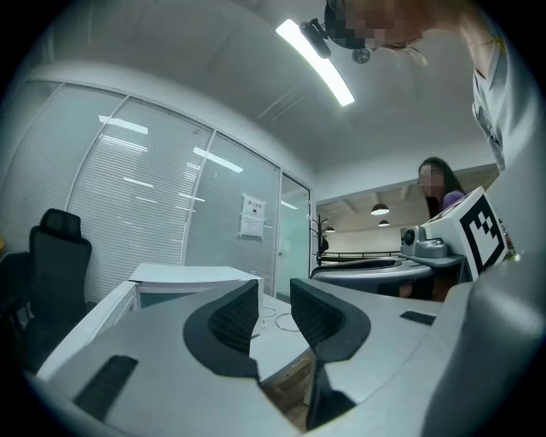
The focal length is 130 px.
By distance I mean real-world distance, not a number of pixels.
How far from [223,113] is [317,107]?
5.401 feet

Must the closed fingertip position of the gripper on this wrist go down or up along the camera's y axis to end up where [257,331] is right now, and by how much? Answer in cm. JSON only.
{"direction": "down", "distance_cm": 40.4}

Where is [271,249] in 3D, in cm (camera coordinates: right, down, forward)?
(-2.6, 40.6, 158.3)

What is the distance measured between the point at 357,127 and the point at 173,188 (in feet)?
10.697

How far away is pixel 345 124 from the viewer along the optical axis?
201.6cm

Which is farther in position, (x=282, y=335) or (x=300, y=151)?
(x=300, y=151)

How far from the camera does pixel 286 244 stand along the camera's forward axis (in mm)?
1822

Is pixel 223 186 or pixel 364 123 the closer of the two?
pixel 223 186

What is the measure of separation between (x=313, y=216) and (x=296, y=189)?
62.5 cm

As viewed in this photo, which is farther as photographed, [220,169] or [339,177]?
[339,177]

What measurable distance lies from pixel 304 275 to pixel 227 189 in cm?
181.2

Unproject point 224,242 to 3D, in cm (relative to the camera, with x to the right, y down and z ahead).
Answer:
(-47.1, 24.6, 118.2)

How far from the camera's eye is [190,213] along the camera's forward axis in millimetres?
992

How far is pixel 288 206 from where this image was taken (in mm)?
1972

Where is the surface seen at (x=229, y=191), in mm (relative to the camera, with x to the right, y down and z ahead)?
(-464, -267, 1283)

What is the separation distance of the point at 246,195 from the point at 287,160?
1.111 meters

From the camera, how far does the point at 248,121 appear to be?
157.3 cm

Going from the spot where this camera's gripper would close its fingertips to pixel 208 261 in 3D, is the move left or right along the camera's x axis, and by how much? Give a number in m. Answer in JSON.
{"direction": "left", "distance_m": 0.590}

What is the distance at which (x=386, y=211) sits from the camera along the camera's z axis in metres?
2.749

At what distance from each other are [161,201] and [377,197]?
4.739m

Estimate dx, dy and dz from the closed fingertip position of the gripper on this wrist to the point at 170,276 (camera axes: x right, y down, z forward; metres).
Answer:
(-0.335, 0.133, 0.212)

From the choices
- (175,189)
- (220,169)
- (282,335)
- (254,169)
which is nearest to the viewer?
(282,335)

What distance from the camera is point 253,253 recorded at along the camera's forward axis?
1.393 metres

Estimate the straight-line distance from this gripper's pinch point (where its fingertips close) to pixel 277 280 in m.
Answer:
1.650

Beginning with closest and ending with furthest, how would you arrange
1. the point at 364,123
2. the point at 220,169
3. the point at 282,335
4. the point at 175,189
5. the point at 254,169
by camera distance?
the point at 282,335
the point at 175,189
the point at 220,169
the point at 254,169
the point at 364,123

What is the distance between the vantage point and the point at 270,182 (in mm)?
1714

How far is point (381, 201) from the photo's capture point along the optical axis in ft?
10.958
